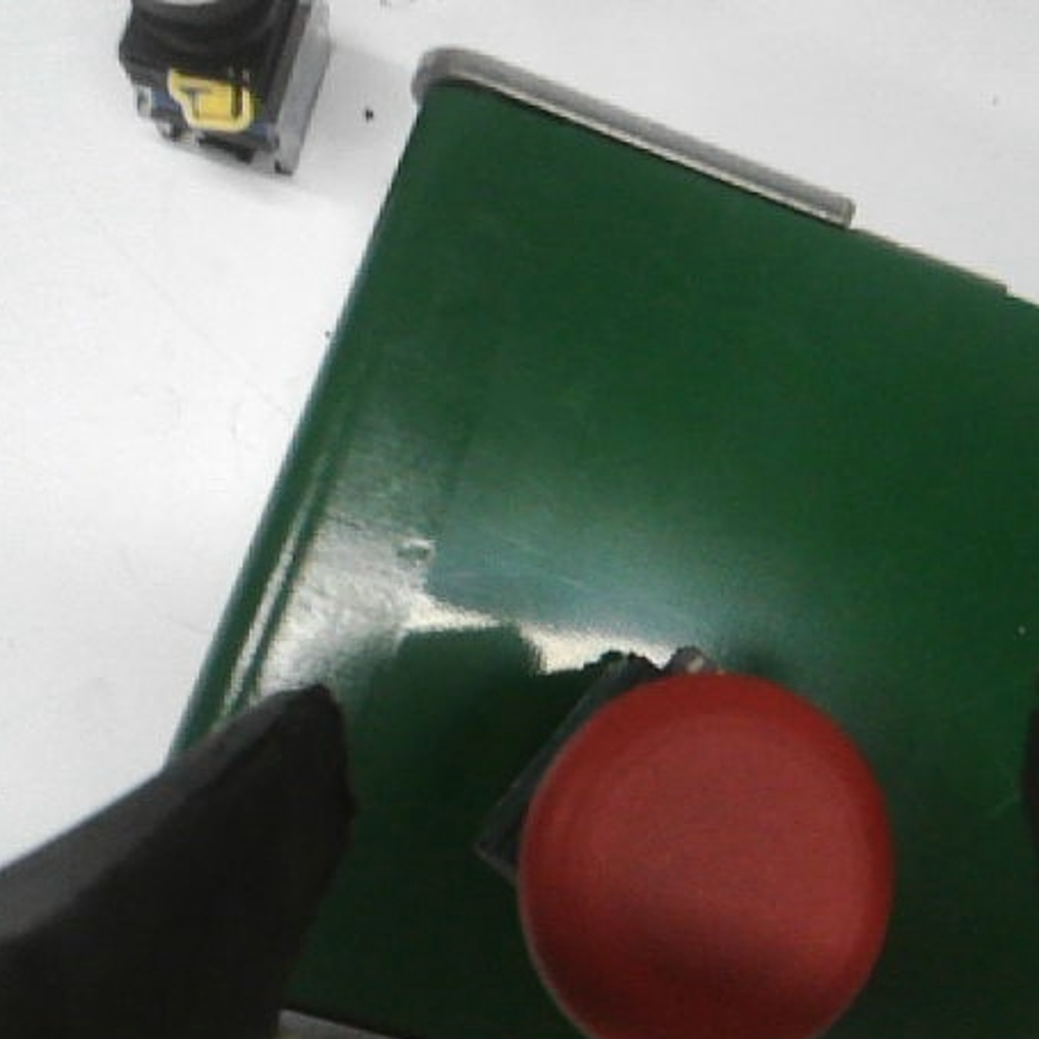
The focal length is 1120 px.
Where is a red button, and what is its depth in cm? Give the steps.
Location: (708, 882)
Opposite edges: (520, 876), (891, 876)
Size in pixels = 891 - 520 = 371 px
True size ~ 4.0 cm
Distance = focal length * true size / size in pixels = 1120 * 4.0 / 371 = 12.1 cm
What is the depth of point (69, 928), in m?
0.070
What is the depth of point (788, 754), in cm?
12.1
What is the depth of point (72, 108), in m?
0.251
